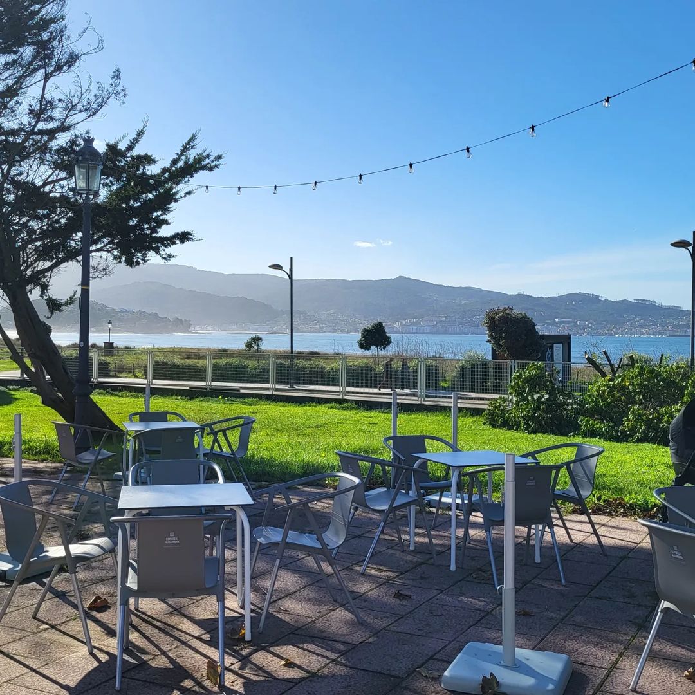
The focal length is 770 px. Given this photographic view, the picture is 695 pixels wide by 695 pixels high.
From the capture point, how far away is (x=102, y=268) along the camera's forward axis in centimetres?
1360

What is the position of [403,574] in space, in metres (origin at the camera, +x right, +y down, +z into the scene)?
(0.38, 1.56, 5.26)

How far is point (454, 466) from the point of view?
5504 mm

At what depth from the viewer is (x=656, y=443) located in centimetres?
1345

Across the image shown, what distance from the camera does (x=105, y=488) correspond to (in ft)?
27.6

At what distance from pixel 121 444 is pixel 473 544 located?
7.07 meters

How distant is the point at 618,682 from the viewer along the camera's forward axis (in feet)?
11.5

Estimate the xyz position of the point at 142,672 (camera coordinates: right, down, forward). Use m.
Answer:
(-0.96, 1.52, 3.58)

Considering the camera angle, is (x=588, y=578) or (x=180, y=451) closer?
(x=588, y=578)

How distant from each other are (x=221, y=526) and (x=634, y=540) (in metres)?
3.59

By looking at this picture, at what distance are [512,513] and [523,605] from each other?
158 cm

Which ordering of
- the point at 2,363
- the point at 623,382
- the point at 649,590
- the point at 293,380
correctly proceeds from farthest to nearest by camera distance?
the point at 2,363, the point at 293,380, the point at 623,382, the point at 649,590

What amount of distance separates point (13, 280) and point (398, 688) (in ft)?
32.7

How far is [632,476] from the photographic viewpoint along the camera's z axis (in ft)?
30.2

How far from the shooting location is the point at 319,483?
884 cm

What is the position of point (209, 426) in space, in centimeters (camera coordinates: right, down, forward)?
(-148, 85, 825)

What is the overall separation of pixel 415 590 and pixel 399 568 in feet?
1.68

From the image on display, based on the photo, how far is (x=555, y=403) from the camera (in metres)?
15.2

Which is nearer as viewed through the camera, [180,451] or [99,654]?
[99,654]

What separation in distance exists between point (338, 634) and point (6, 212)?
9733 millimetres

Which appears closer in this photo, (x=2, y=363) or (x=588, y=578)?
(x=588, y=578)

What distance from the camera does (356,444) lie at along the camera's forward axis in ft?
39.8

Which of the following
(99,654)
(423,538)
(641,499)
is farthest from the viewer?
(641,499)
